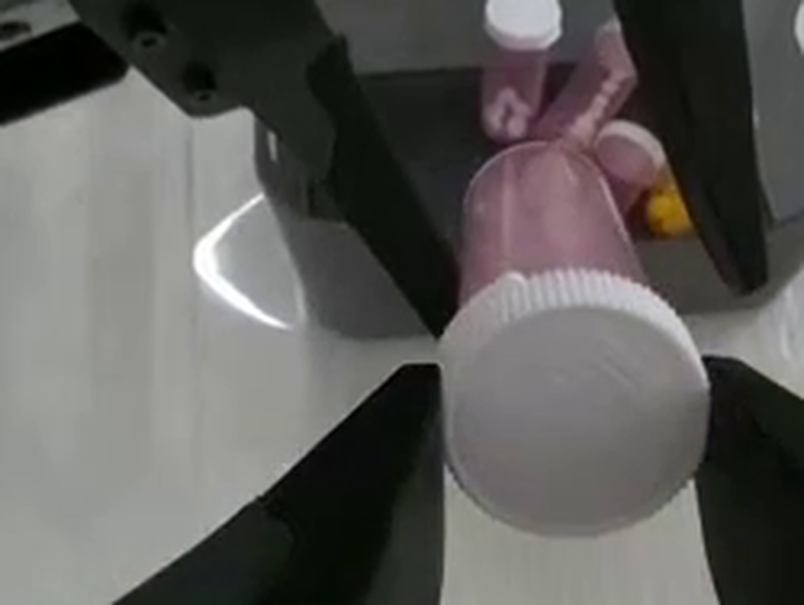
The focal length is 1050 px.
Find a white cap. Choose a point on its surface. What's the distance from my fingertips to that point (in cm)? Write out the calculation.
Where the fingertips would meet: at (598, 418), depth ~ 10.9 cm
White cap: at (570, 362), depth ~ 9.2 cm
Ahead = object depth - fingertip depth = 9.2 - 10.9 = -1.7 cm
Right of the fingertips ~ -0.4 cm
Down from the fingertips ~ -0.8 cm
Distance = sqrt(ahead**2 + right**2 + down**2) = sqrt((-1.7)**2 + (-0.4)**2 + (-0.8)**2) = 1.9 cm
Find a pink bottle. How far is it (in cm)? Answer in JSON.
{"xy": [519, 17], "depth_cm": 35.2}
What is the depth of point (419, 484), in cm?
8.3
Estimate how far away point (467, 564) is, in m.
0.315
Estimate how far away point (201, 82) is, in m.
0.150
